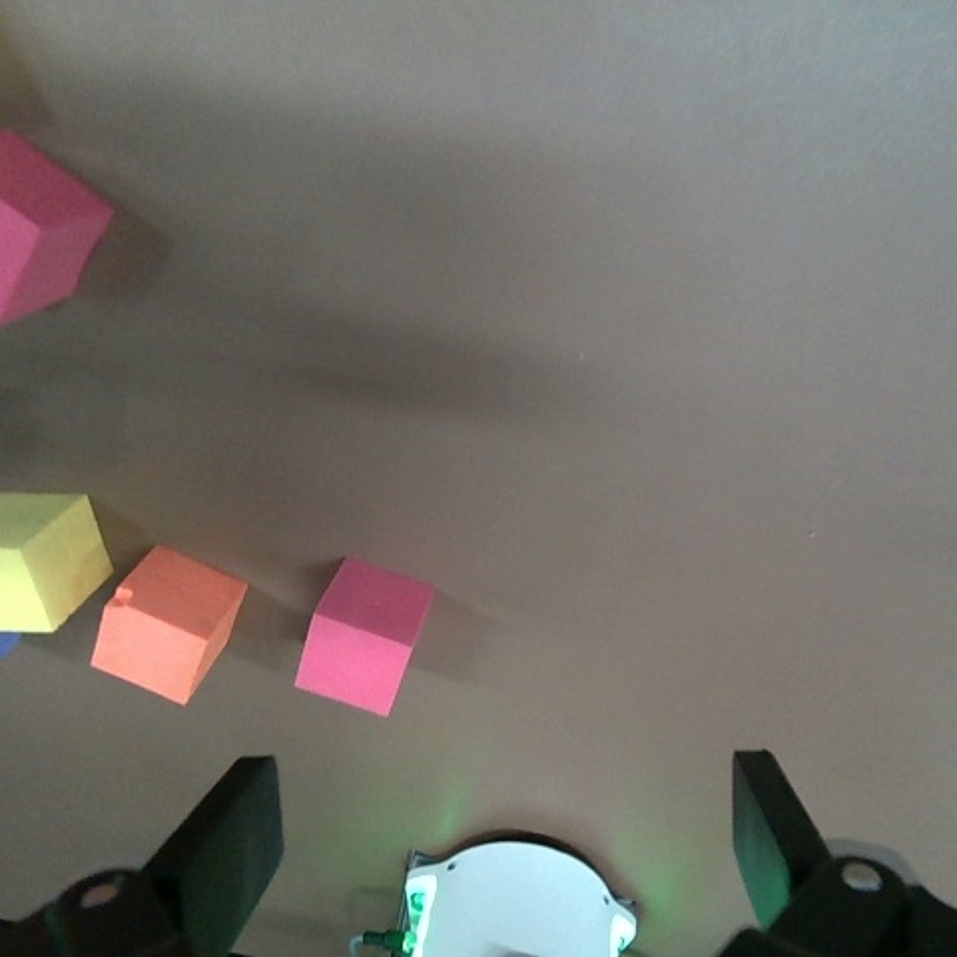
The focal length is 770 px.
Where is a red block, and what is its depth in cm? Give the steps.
Position in the image: (365, 635)
Edges: (339, 701), (385, 571)
Apparent size = sqrt((385 - 339)**2 + (701 - 571)**2) = 138 px
Actual size ~ 8.2 cm
Depth = focal length * actual size / apparent size = 770 * 8.2 / 138 = 45.8 cm
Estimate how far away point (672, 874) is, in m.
0.603
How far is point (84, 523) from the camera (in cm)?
47.8
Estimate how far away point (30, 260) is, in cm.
35.7
